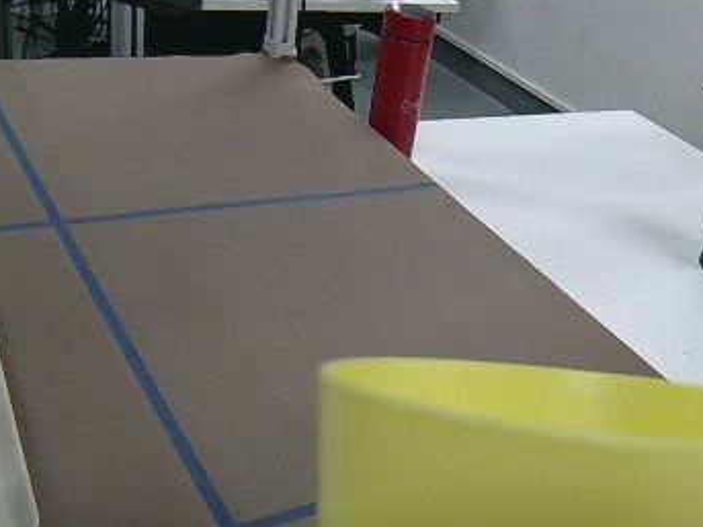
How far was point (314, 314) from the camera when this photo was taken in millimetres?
797

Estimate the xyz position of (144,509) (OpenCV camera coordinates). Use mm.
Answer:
(-126, 151, 587)

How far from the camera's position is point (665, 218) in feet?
4.32

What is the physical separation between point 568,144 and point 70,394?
1.03 meters

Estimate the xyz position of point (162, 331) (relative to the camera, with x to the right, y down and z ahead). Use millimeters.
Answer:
(-144, 53, 750)

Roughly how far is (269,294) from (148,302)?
9.9 centimetres

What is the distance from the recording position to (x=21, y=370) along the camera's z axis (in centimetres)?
69.0

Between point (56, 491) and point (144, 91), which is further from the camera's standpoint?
point (144, 91)

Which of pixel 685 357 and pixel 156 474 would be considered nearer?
pixel 156 474

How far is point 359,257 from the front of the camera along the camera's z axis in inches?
35.19

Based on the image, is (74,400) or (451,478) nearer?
(451,478)

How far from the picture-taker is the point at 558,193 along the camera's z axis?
133.8 cm

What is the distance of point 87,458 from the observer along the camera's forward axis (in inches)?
24.36

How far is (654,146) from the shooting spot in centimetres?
156.3

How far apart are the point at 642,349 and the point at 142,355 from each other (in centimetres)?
55.4

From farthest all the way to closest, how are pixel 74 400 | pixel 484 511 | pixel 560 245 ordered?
pixel 560 245 → pixel 74 400 → pixel 484 511

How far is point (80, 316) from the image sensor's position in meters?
0.75

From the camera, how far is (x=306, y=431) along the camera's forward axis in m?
0.67

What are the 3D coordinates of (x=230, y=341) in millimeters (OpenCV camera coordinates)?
(-93, 61, 750)

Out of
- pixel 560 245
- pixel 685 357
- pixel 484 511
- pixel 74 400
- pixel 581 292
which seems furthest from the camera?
pixel 560 245

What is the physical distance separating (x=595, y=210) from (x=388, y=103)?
32.9cm

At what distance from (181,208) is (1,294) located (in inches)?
8.18

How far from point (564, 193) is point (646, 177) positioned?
0.610ft
